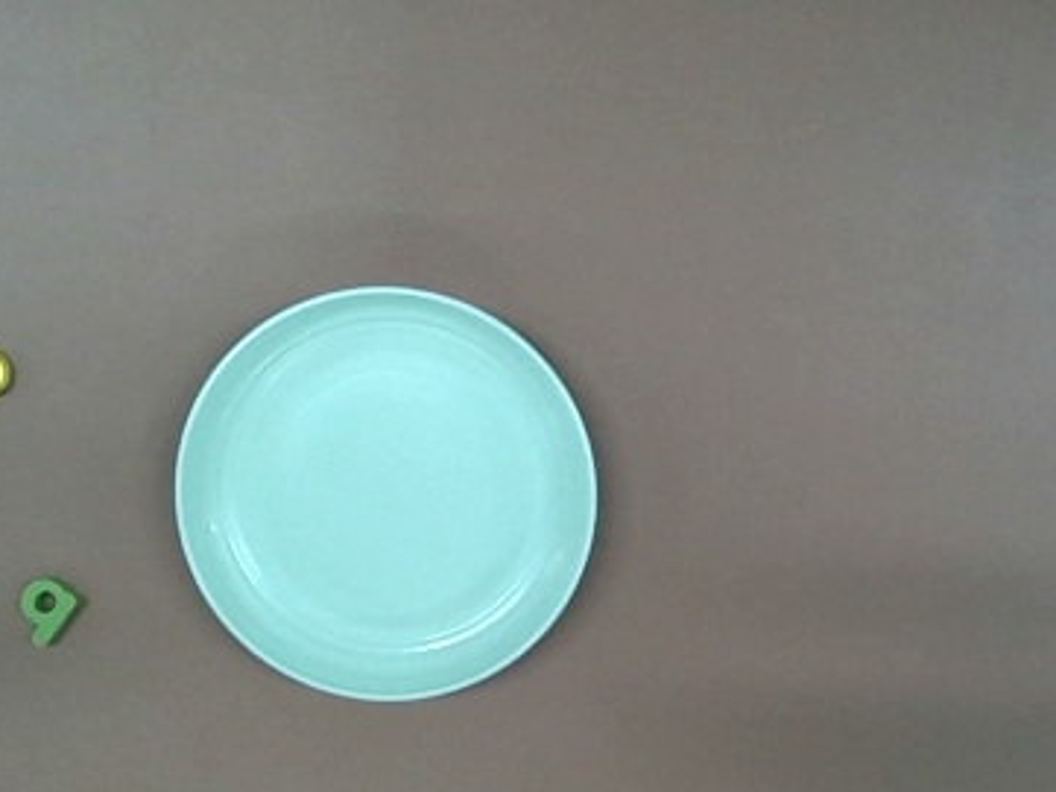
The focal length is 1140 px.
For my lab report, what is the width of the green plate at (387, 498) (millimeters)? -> Around 199 millimeters across.
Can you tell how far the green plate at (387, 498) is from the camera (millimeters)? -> It's about 557 millimeters away.
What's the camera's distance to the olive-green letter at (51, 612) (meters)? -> 0.564 meters from the camera.
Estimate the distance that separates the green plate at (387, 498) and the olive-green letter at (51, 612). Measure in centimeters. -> That's roughly 17.9 centimeters.
